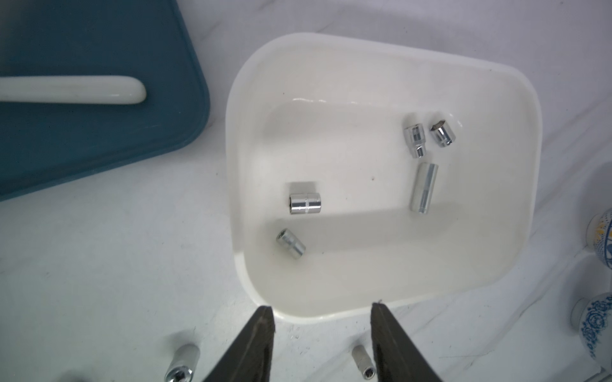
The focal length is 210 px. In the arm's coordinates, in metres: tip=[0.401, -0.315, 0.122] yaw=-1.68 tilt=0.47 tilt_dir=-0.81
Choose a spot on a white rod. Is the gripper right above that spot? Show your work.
White rod: pixel (72, 94)
Where the gripper would land: (280, 240)
Error right in the image ≈ -0.124 m
Error up in the image ≈ 0.102 m
Image right, in the arm's axes = (cos(yaw), sin(yaw)) = (cos(-1.68), sin(-1.68)) = (-0.109, -0.994)
Image up, in the arm's axes = (-sin(yaw), cos(yaw)) = (0.994, -0.109)
Move = error right × image right + error up × image up = -0.124 × (-0.109, -0.994) + 0.102 × (0.994, -0.109) = (0.115, 0.112) m
New position = tip + move = (0.401, -0.315) + (0.115, 0.112) = (0.516, -0.203) m
Length of the move = √(0.115² + 0.112²) = 0.161 m
Lined up (within 0.02 m)? 0.161 ≥ 0.02, so no
